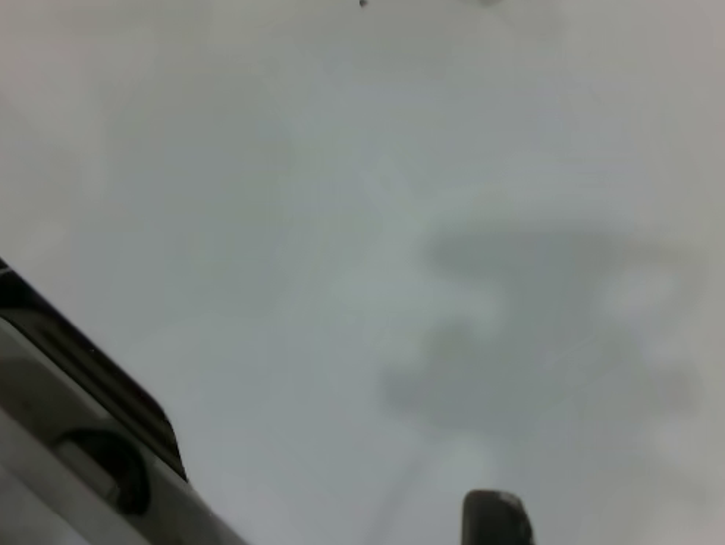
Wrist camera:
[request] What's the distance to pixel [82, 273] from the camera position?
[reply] 50.3cm
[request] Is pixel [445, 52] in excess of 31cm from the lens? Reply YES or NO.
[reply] YES
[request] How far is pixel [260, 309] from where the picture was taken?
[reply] 49.7cm
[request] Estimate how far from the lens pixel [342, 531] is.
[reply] 49.9cm
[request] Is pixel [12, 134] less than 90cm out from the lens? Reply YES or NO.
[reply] YES
